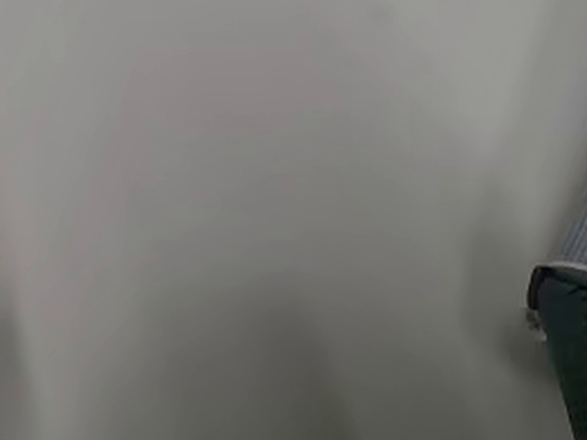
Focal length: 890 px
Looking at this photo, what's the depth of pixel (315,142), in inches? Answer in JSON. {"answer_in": 5.5}
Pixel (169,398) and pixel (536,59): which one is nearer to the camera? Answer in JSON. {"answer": "pixel (169,398)"}
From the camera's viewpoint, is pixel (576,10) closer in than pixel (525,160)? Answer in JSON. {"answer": false}
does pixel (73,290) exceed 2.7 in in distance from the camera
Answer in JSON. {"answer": true}
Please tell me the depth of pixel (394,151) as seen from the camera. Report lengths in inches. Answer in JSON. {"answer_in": 5.5}
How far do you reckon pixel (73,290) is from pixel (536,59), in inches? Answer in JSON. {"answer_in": 3.3}
